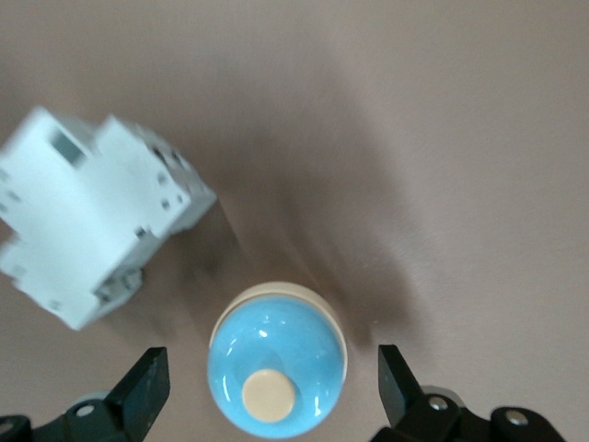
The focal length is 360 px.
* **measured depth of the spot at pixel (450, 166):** 0.160 m.
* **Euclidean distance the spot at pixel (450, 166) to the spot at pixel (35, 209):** 0.173 m.
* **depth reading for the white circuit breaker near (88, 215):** 0.136 m.
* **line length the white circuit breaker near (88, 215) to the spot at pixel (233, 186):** 0.061 m.
